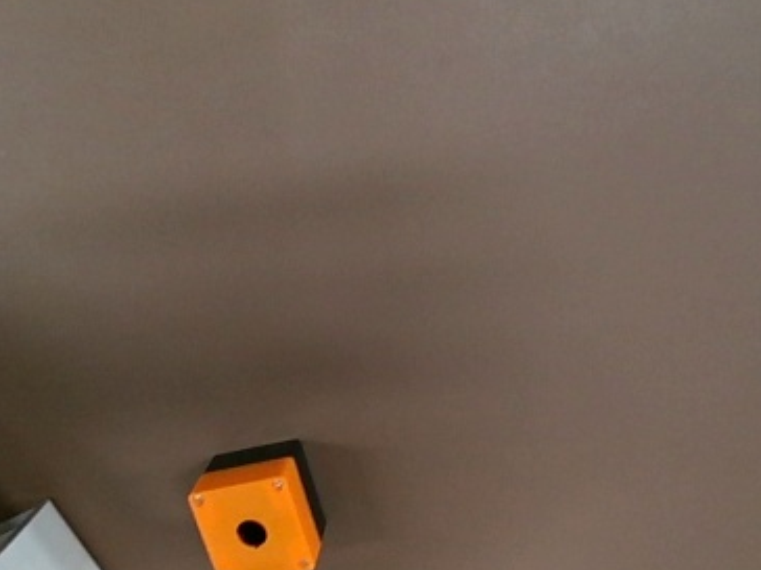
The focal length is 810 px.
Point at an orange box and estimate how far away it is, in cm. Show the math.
Position in the image: (258, 512)
Edge pixels: (197, 525), (319, 503)
Size in the image = √((319 - 197)² + (525 - 503)²) = 124 px
Physical size ≈ 9.0 cm
Depth = focal length · physical size / size in the image = 810 · 9.0 / 124 = 58.8 cm
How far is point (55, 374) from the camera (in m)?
0.615
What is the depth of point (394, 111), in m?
0.527
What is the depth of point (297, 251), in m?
0.566
